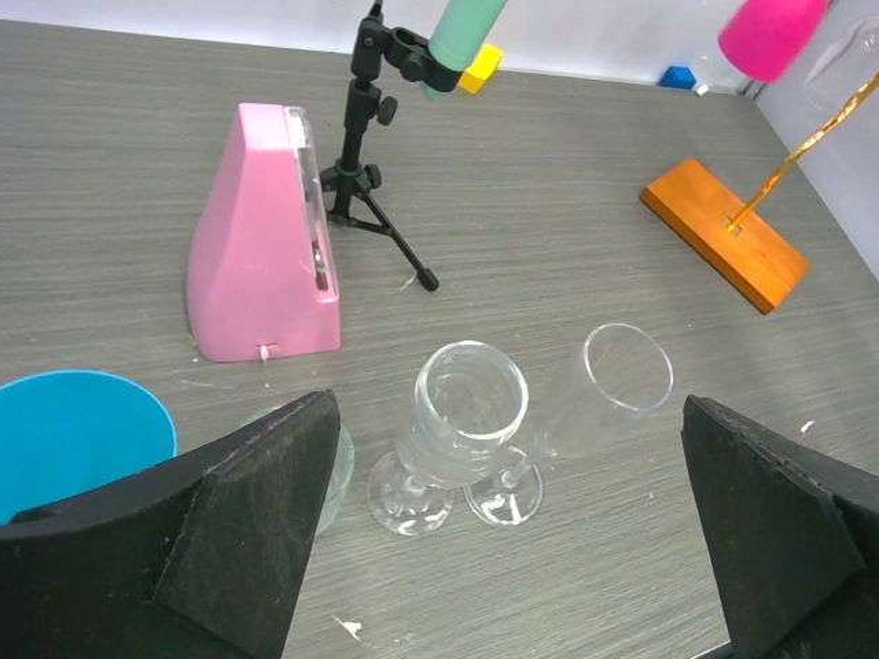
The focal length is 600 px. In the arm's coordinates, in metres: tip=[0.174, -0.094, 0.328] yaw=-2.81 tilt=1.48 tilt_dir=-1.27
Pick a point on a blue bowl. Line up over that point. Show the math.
Blue bowl: pixel (67, 429)
Where the gripper would land: (353, 611)
Error right in the picture: about -0.160 m
Error up in the picture: about 0.053 m
Picture right, in the arm's axes = (cos(yaw), sin(yaw)) = (cos(-2.81), sin(-2.81)) = (-0.946, -0.326)
Picture up, in the arm's axes = (-sin(yaw), cos(yaw)) = (0.326, -0.946)
Move = error right * picture right + error up * picture up = -0.160 * (-0.946, -0.326) + 0.053 * (0.326, -0.946) = (0.169, 0.002) m
New position = tip + move = (0.174, -0.094) + (0.169, 0.002) = (0.343, -0.092) m
Distance to move = sqrt(0.169^2 + 0.002^2) = 0.169 m
Lined up before moving (within 0.02 m)? 0.169 >= 0.02, so no
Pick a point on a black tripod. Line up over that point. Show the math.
Black tripod: pixel (396, 44)
Where the gripper would land: (353, 611)
Error right in the picture: about -0.047 m, after correcting for the viewing angle (in raw pixels, the point is right of the landing spot)
Error up in the picture: about 0.322 m
Picture right, in the arm's axes = (cos(yaw), sin(yaw)) = (cos(-2.81), sin(-2.81)) = (-0.946, -0.326)
Picture up, in the arm's axes = (-sin(yaw), cos(yaw)) = (0.326, -0.946)
Move = error right * picture right + error up * picture up = -0.047 * (-0.946, -0.326) + 0.322 * (0.326, -0.946) = (0.149, -0.289) m
New position = tip + move = (0.174, -0.094) + (0.149, -0.289) = (0.323, -0.383) m
Distance to move = sqrt(0.149^2 + (-0.289)^2) = 0.325 m
Lined up before moving (within 0.02 m)? 0.325 >= 0.02, so no
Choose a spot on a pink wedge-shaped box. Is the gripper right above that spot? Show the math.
Pink wedge-shaped box: pixel (263, 278)
Where the gripper would land: (353, 611)
Error right in the picture: about -0.101 m
Error up in the picture: about 0.186 m
Picture right, in the arm's axes = (cos(yaw), sin(yaw)) = (cos(-2.81), sin(-2.81)) = (-0.946, -0.326)
Picture up, in the arm's axes = (-sin(yaw), cos(yaw)) = (0.326, -0.946)
Move = error right * picture right + error up * picture up = -0.101 * (-0.946, -0.326) + 0.186 * (0.326, -0.946) = (0.156, -0.143) m
New position = tip + move = (0.174, -0.094) + (0.156, -0.143) = (0.330, -0.237) m
Distance to move = sqrt(0.156^2 + (-0.143)^2) = 0.212 m
Lined up (within 0.02 m)? 0.212 >= 0.02, so no
